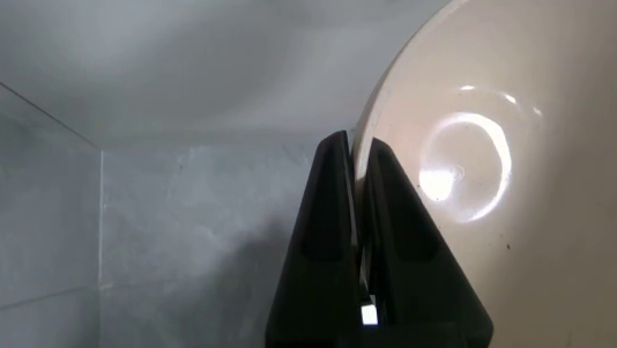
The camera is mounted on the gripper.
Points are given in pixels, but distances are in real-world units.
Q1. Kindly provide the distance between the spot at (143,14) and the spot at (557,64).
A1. 29.1 centimeters.

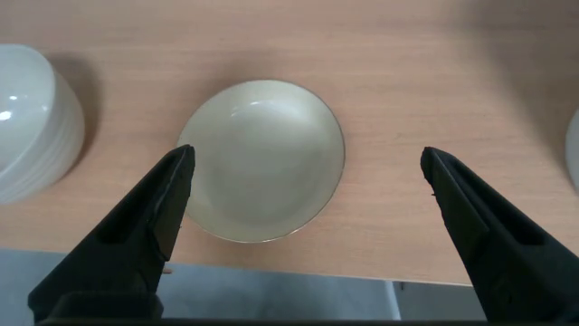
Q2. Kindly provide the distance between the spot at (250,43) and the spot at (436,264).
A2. 28.2 centimeters.

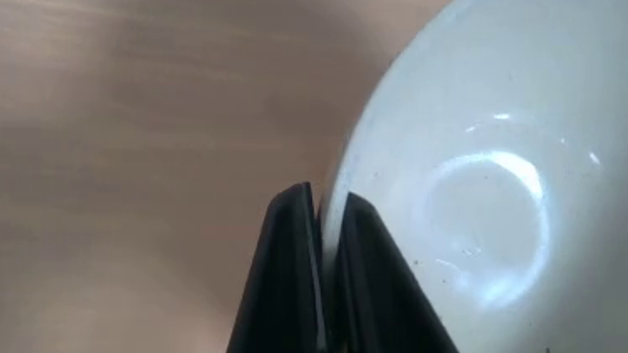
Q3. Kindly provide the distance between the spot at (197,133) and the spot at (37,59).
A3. 5.8 centimeters.

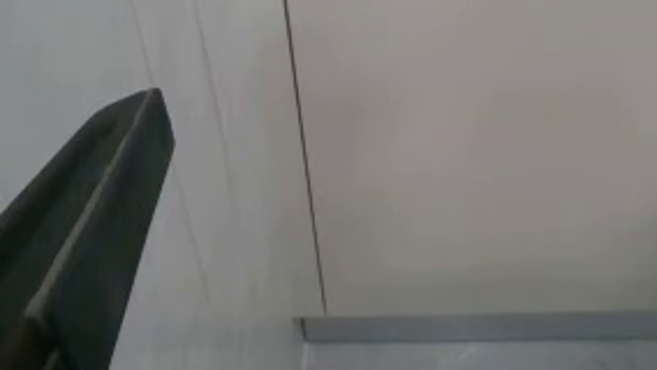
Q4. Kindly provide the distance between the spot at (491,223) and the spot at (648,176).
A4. 13.6 centimeters.

